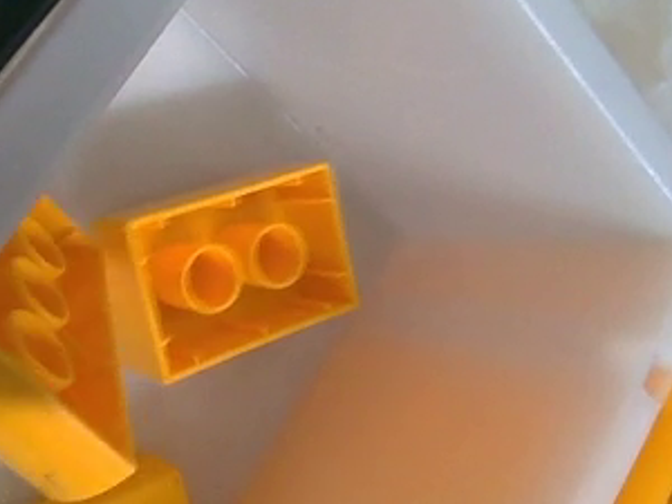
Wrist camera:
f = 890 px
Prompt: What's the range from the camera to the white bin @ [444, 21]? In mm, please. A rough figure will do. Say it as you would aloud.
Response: One hundred fifty-six millimetres

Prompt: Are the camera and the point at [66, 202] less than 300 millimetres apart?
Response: Yes

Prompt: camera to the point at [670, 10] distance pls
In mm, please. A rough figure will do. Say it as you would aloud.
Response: Two hundred ninety-five millimetres

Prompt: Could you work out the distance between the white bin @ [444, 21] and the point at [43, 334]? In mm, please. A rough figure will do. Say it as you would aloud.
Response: Eighty-six millimetres

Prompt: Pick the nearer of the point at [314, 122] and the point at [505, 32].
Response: The point at [505, 32]

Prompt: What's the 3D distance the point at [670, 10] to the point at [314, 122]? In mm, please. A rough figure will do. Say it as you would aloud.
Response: One hundred fifty-one millimetres

